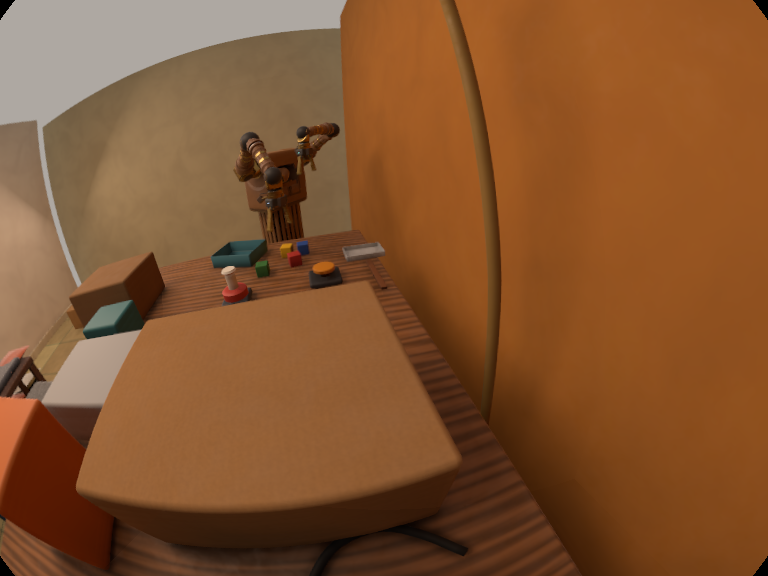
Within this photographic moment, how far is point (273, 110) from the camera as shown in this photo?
8.652ft

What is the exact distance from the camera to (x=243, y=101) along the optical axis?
246.6 cm

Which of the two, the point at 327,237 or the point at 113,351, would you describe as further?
the point at 327,237

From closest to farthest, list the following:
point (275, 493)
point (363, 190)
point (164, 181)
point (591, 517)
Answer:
1. point (275, 493)
2. point (591, 517)
3. point (363, 190)
4. point (164, 181)

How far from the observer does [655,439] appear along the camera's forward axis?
28.6cm

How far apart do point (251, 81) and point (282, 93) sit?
0.418 m

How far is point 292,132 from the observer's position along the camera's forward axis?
2.839 meters

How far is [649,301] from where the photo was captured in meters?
0.320

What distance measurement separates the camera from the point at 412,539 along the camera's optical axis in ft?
0.993

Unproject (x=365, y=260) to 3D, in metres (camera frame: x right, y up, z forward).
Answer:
(-0.074, 0.110, 1.125)

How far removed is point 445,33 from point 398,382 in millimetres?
1033

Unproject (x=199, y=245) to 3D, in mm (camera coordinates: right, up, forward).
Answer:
(-2413, 556, 3121)

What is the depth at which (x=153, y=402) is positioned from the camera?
268 mm

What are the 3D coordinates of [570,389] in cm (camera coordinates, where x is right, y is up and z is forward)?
(42.9, -23.3, 52.2)

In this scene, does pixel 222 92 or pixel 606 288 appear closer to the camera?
pixel 606 288

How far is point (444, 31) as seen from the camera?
0.654m

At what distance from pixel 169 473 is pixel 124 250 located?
4297 mm

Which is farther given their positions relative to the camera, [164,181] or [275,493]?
[164,181]

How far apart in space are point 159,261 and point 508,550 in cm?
433.4

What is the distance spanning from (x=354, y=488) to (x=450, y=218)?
2.995ft

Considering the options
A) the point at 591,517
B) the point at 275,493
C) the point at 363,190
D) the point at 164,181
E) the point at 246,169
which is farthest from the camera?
the point at 164,181

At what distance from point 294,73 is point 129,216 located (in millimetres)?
2789

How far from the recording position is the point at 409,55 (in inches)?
36.68
